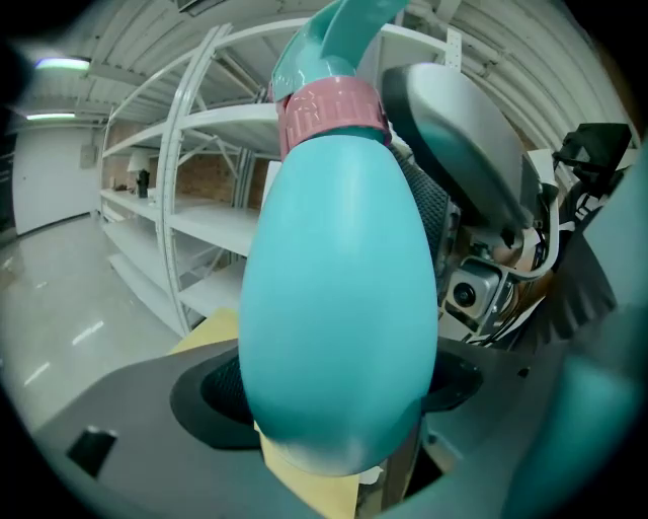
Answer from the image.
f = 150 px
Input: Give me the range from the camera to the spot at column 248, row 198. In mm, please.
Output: about 1030 mm
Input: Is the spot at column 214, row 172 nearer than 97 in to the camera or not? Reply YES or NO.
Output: YES
